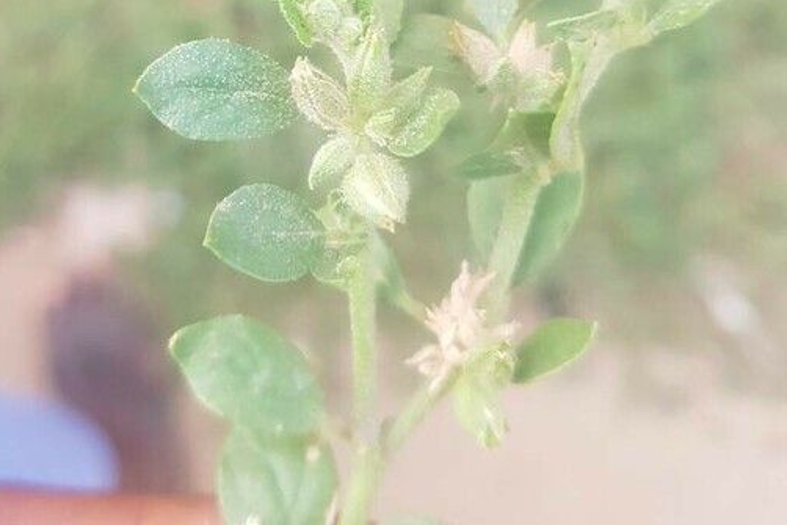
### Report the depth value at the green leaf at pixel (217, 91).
Roughly 0.167 metres

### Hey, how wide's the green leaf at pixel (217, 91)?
Roughly 0.008 metres

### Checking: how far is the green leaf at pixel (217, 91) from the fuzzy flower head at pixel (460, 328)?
Roughly 0.030 metres

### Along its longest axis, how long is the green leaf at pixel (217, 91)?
Roughly 0.013 metres

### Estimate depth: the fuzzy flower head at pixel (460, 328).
Roughly 0.174 metres

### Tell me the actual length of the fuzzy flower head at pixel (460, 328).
Roughly 0.011 metres

